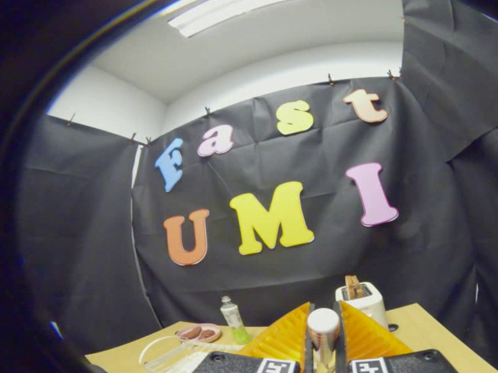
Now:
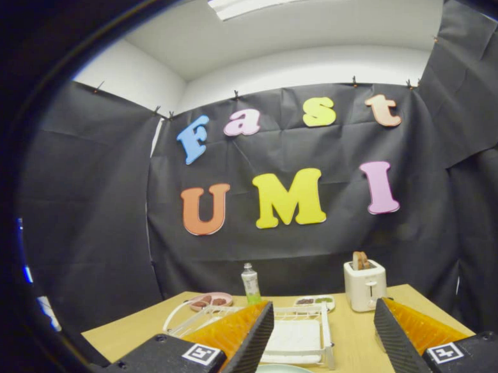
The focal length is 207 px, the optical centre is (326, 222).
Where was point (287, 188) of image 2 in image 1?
[267, 208]
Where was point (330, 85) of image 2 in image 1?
[304, 88]
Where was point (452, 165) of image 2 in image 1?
[453, 156]
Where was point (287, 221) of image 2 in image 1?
[271, 245]
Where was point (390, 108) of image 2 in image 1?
[373, 102]
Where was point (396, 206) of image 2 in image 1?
[393, 214]
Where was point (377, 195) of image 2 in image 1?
[370, 203]
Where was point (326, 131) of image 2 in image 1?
[304, 137]
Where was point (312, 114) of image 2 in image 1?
[287, 121]
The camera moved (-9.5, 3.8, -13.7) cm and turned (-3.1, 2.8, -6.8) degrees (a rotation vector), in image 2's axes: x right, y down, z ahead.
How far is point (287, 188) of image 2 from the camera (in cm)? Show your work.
Match in image 1: (267, 208)
Lens distortion: too large to triangulate
Depth by eye: about 100.8 cm
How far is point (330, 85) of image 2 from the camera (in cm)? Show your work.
Match in image 1: (304, 88)
Lens distortion: too large to triangulate
Depth by eye: about 108.0 cm
